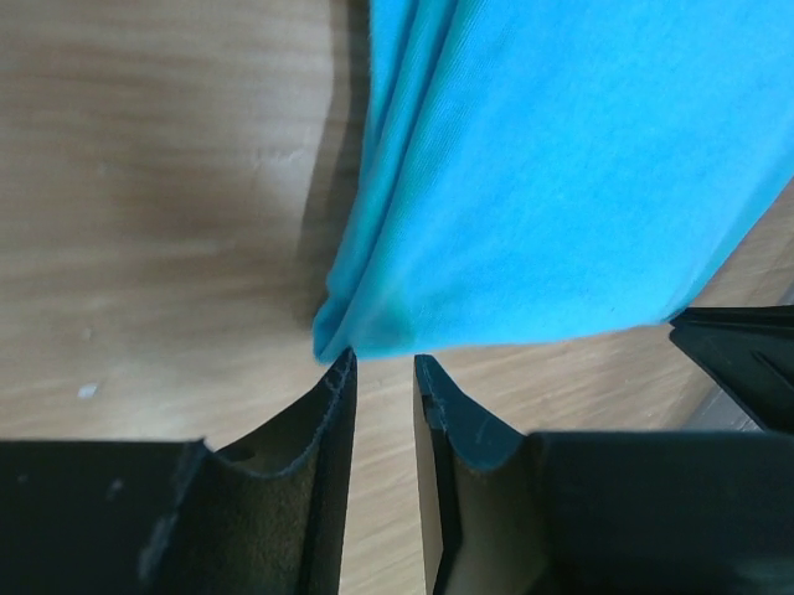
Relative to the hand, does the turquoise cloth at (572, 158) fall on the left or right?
right

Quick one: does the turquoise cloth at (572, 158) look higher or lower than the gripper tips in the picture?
higher

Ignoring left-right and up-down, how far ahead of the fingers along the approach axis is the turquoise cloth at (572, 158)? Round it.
0.04 meters

